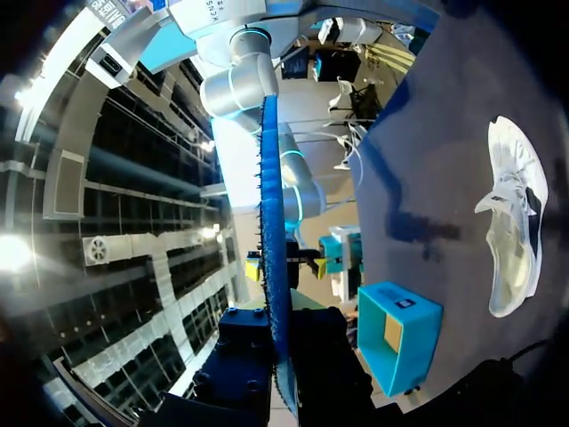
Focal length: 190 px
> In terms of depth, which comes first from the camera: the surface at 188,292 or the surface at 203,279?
the surface at 188,292
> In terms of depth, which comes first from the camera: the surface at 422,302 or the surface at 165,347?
the surface at 422,302
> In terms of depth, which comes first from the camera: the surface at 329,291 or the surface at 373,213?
the surface at 373,213
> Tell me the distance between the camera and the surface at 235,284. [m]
approx. 6.40m
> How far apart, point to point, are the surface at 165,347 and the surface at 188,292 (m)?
approx. 1.74m
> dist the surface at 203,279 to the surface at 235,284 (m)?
approx. 1.51m
